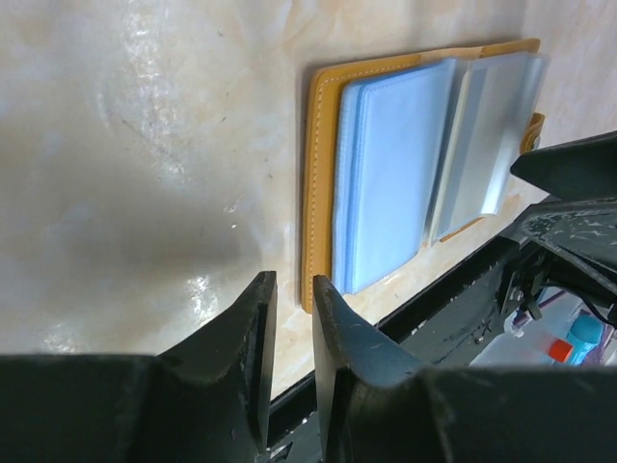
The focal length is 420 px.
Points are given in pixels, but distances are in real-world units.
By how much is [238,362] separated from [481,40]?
19.5cm

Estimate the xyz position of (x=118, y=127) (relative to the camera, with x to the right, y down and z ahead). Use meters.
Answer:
(-0.048, -0.026, 0.103)

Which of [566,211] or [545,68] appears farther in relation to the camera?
[545,68]

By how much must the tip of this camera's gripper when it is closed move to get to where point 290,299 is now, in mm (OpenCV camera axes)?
(-2, 10, 32)

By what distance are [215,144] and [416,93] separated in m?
0.087

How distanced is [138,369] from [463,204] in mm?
222

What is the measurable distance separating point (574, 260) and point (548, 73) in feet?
0.472

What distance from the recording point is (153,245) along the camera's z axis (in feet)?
0.407

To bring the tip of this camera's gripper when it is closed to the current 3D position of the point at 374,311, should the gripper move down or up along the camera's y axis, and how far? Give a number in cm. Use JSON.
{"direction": "down", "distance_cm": 2.6}

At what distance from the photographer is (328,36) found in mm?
137

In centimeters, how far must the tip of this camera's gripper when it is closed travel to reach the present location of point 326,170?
4.4

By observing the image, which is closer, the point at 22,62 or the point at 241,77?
the point at 22,62

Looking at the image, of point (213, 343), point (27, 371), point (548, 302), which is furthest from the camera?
point (548, 302)

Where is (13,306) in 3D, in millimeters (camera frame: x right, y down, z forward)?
(-76, 19, 103)

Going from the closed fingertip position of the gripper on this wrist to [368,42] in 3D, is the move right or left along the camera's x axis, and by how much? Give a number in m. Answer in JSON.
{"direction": "right", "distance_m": 0.028}

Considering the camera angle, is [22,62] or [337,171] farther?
[337,171]

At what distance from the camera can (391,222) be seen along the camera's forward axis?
189mm

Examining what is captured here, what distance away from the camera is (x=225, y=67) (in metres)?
0.116

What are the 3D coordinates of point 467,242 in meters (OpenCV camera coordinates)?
(0.108, 0.008, 0.290)

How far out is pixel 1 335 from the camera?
104 mm

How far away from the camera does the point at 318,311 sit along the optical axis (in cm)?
10.8

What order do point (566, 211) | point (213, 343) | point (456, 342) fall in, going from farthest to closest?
point (456, 342), point (566, 211), point (213, 343)

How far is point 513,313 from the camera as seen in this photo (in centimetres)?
41.5

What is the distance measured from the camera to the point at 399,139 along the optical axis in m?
0.169

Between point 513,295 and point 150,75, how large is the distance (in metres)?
0.371

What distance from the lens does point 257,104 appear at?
129mm

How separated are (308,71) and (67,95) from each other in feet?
0.243
